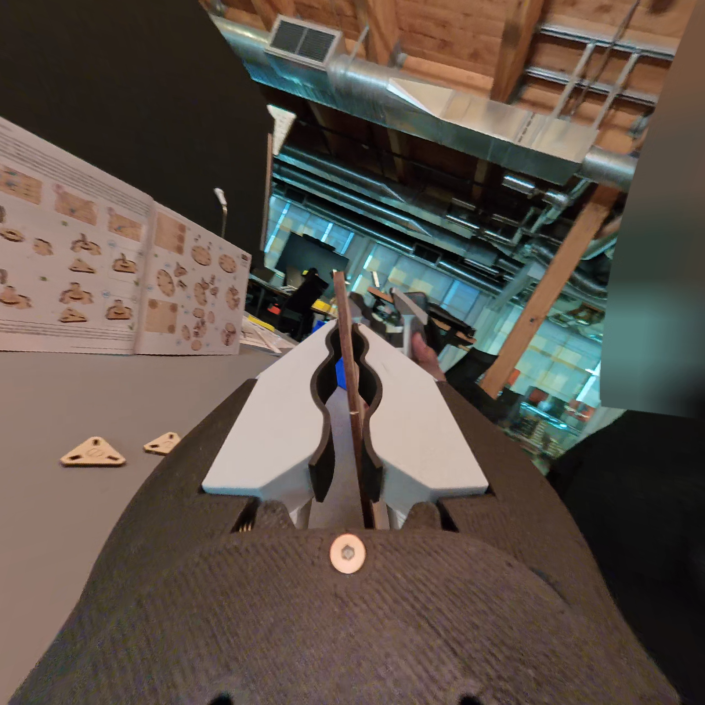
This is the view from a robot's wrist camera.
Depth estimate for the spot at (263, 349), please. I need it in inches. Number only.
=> 23.9
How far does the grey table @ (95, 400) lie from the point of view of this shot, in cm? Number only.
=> 22.7
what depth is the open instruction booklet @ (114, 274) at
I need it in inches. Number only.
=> 11.6
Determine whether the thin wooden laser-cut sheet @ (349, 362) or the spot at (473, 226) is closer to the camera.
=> thin wooden laser-cut sheet @ (349, 362)
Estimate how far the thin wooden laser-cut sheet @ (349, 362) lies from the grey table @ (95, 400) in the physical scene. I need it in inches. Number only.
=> 9.1
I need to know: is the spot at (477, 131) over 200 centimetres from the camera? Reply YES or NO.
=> YES
